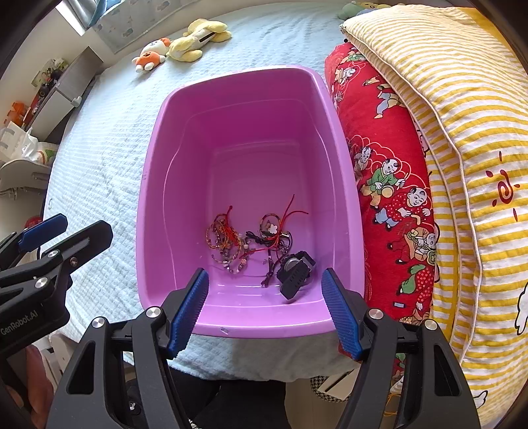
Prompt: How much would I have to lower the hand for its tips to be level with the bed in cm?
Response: 23.5

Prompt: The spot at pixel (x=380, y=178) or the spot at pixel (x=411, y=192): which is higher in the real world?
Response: spot at pixel (x=411, y=192)

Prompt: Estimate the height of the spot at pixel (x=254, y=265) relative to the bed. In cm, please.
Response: 0.0

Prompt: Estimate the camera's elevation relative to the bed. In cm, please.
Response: 36.8

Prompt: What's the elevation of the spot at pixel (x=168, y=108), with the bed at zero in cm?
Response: 17.3

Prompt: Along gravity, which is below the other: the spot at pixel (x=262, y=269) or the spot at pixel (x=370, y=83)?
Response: spot at pixel (x=262, y=269)

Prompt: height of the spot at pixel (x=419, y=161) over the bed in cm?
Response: 20.4

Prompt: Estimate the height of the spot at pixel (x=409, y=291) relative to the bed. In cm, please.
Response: 18.4

